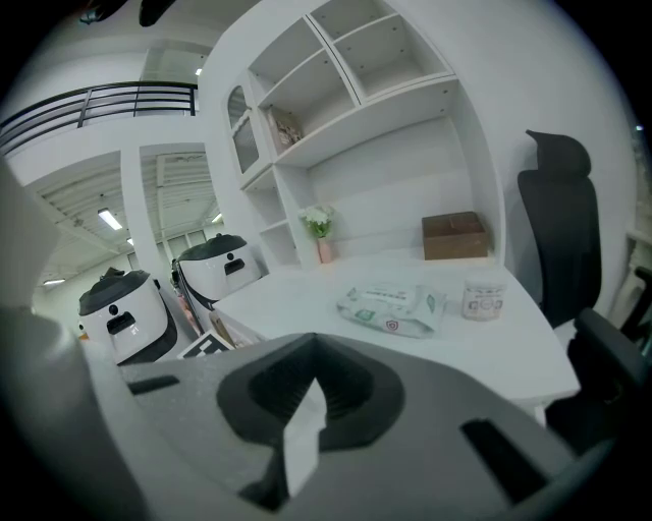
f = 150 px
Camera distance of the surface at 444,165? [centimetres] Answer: 43.2 centimetres.
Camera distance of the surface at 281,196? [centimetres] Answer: 60.4 centimetres.
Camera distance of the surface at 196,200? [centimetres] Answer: 301.1 centimetres.
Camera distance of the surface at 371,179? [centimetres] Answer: 60.8 centimetres.
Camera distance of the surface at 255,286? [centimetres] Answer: 70.5 centimetres.
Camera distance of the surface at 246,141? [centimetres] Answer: 59.2 centimetres.
